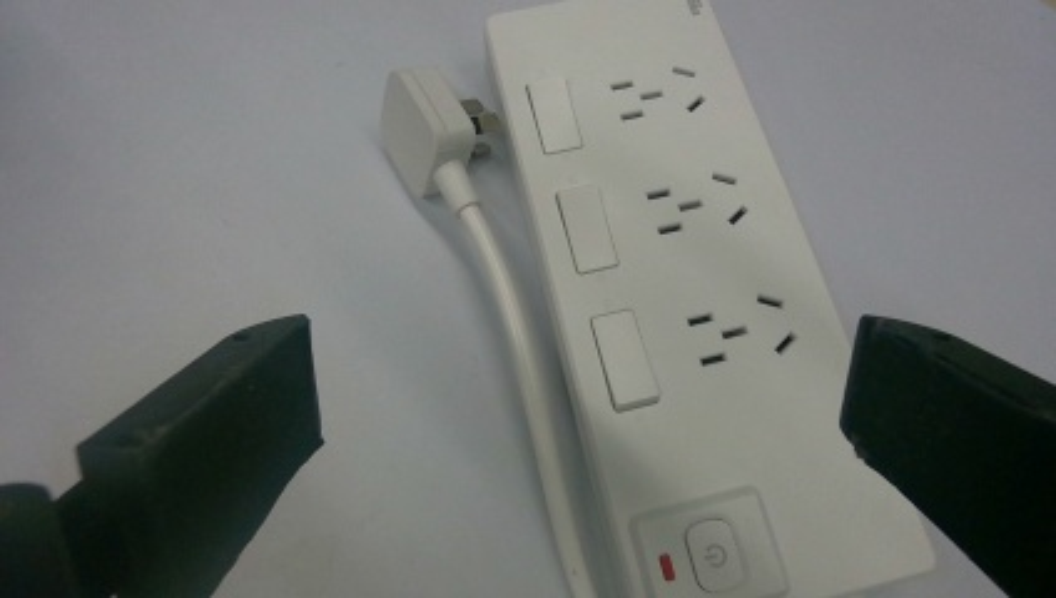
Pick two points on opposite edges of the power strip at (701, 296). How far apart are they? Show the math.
Real size ≈ 8.6 cm
Endpoints: (562, 347), (812, 256)
Apparent size = √((812 − 562)² + (347 − 256)²) = 266 px
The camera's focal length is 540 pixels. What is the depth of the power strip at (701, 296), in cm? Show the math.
Distance = focal length × real size / apparent size = 540 × 8.6 / 266 = 17.5 cm
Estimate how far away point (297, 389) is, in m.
0.084
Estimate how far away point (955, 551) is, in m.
0.170
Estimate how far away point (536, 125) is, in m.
0.188
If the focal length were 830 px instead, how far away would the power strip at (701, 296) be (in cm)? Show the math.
Distance = focal length × real size / apparent size = 830 × 8.6 / 266 = 26.8 cm
